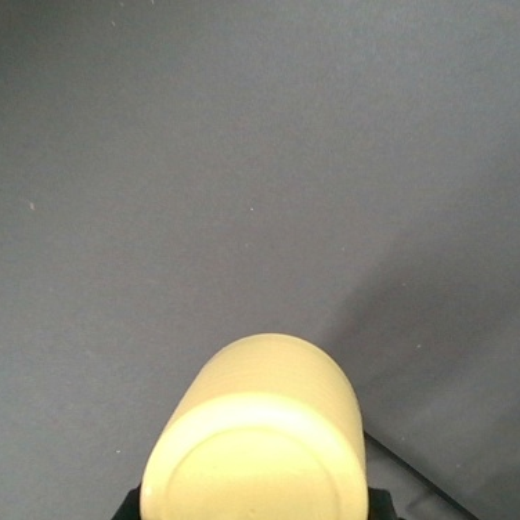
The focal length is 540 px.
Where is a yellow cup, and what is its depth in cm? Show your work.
Pixel: (256, 491)
Endpoints: (144, 477), (364, 477)
Span in the image = 364 − 144 = 220 px
True span ≈ 5.6 cm
Depth = focal length × true span ÷ span in the image = 540 × 5.6 ÷ 220 = 13.7 cm
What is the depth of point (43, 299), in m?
0.34
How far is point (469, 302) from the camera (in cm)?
32.8
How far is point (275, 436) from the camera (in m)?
0.13
